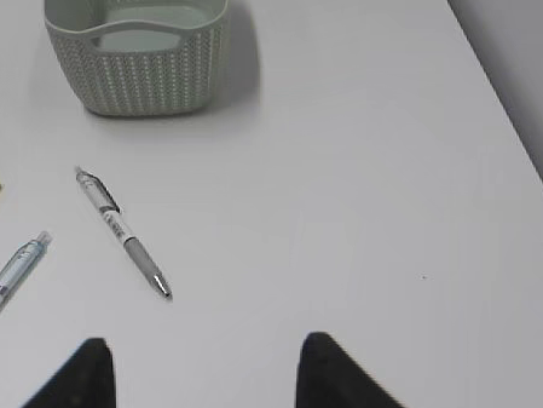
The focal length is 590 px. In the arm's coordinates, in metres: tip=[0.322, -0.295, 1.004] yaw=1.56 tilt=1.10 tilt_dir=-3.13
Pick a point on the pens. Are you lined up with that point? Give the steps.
Pens: at (123, 233)
Going straight down, the gripper lands: below the picture
Gap right in the picture ≈ -0.067 m
Gap up in the picture ≈ 0.226 m
Picture right, in the arm's axes = (cos(yaw), sin(yaw)) = (cos(1.56), sin(1.56)) = (0.011, 1.000)
Picture up, in the arm's axes = (-sin(yaw), cos(yaw)) = (-1.000, 0.011)
Move = gap right × picture right + gap up × picture up = -0.067 × (0.011, 1.000) + 0.226 × (-1.000, 0.011) = (-0.227, -0.065) m
Target = tip + move = (0.322, -0.295) + (-0.227, -0.065) = (0.095, -0.360) m
Length of the move = √((-0.227)² + (-0.065)²) = 0.236 m
Lined up (within 0.02 m)? 0.236 ≥ 0.02, so no
